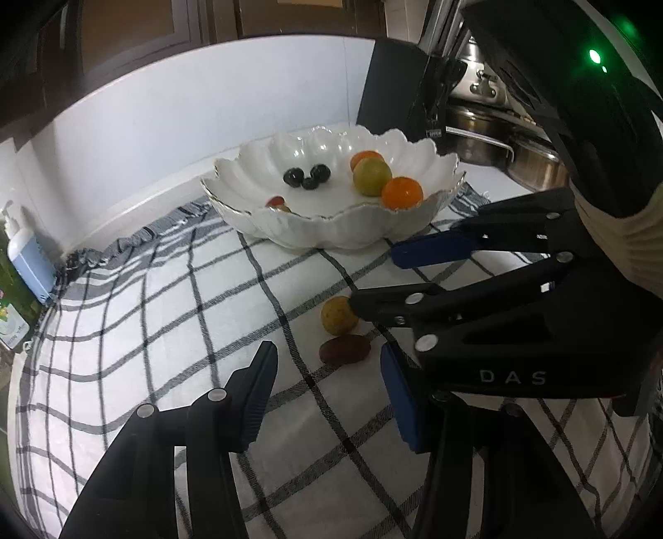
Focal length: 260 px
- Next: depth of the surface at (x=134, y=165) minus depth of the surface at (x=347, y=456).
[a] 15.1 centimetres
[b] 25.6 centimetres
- a
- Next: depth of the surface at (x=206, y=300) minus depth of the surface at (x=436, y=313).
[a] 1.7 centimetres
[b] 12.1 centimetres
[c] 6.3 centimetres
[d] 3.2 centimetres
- b
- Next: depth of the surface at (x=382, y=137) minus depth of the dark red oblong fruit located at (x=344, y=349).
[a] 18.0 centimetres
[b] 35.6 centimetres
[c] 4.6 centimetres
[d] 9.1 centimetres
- a
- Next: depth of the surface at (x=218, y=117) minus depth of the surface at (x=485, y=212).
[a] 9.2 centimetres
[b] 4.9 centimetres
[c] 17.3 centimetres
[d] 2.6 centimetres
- c
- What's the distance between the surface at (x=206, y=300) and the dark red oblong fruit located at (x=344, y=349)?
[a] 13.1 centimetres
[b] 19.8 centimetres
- a
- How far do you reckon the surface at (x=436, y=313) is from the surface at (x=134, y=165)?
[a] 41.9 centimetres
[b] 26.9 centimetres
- a
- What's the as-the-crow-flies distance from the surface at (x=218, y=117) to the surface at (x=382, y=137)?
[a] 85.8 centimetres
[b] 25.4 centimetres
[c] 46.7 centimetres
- b
